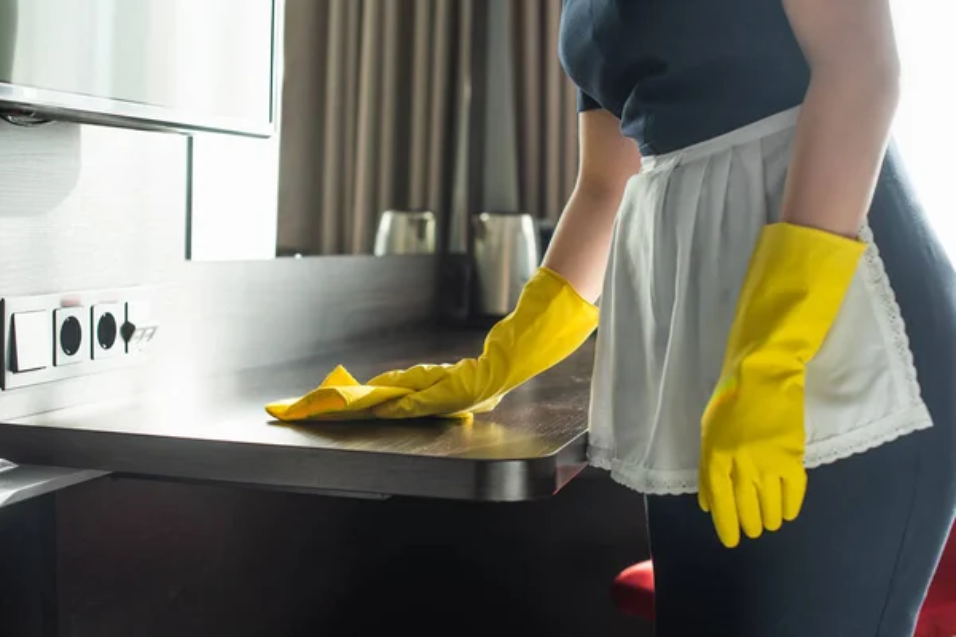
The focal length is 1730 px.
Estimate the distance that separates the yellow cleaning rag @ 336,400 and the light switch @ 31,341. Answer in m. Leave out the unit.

0.33

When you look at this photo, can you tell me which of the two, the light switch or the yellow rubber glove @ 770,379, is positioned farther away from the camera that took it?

light switch

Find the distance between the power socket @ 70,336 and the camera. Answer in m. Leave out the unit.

1.84

